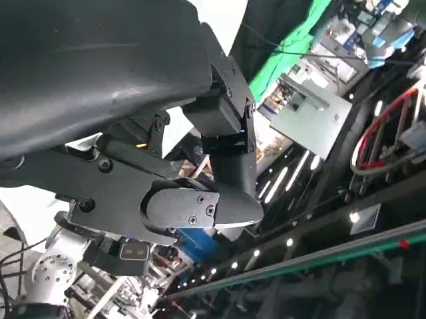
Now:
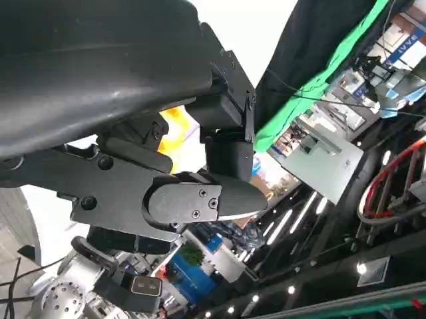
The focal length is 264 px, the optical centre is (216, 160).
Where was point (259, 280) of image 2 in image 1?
[259, 236]
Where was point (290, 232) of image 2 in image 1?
[286, 189]
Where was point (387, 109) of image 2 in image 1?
[374, 59]
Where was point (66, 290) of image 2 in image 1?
[54, 262]
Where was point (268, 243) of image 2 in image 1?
[266, 201]
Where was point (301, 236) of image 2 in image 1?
[297, 193]
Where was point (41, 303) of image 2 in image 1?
[32, 276]
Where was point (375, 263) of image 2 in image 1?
[367, 211]
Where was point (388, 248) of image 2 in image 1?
[379, 196]
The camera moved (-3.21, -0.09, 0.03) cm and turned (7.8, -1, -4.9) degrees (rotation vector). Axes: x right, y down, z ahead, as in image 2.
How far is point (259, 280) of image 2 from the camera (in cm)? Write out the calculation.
In image 1: (259, 236)
Lens distortion: small
Corrected for the turn = (259, 236) rotated by (-7.8, 1, 4.9) degrees = (257, 281)
Parallax in x = 257 − 259 = -2 px, too small to triangulate
Depth ≈ 456.6 cm
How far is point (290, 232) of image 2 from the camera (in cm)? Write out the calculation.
In image 1: (286, 189)
Lens distortion: small
Corrected for the turn = (286, 189) rotated by (-7.8, 1, 4.9) degrees = (288, 233)
Parallax in x = 288 − 290 = -2 px, too small to triangulate
Depth ≈ 487.5 cm
